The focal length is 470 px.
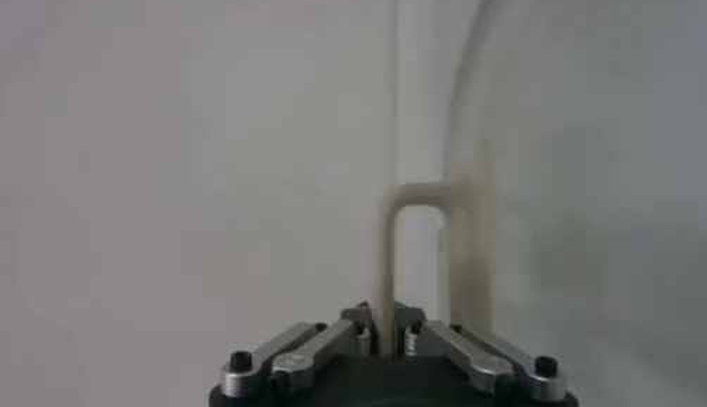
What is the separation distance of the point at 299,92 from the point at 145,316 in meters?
0.342

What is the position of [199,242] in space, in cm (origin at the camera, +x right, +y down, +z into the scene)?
(-19.4, 4.9, 58.7)

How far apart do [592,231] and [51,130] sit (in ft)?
1.982

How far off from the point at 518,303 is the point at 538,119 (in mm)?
119

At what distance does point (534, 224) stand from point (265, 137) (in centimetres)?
38.6

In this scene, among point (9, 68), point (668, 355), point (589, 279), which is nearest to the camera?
point (668, 355)

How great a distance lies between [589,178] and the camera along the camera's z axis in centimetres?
23.3

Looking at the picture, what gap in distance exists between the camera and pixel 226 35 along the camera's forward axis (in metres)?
0.576

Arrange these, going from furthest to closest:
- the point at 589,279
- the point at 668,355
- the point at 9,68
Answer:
the point at 9,68 → the point at 589,279 → the point at 668,355

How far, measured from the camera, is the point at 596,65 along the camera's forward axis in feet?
0.746

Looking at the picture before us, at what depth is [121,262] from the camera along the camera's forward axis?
0.583 metres

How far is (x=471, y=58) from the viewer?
1.245ft

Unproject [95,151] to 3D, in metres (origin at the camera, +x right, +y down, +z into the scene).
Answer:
(-0.318, -0.064, 0.574)

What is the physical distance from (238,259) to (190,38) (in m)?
0.280

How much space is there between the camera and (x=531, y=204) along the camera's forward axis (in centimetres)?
28.8

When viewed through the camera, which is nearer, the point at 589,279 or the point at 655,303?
the point at 655,303

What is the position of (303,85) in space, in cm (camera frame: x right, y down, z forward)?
(-6.2, -14.8, 58.4)

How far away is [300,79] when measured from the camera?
22.97 inches

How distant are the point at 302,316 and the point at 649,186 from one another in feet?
1.552

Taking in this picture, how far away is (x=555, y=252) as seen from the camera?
26.3cm

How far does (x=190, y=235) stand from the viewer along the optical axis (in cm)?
58.6

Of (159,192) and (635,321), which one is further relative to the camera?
(159,192)
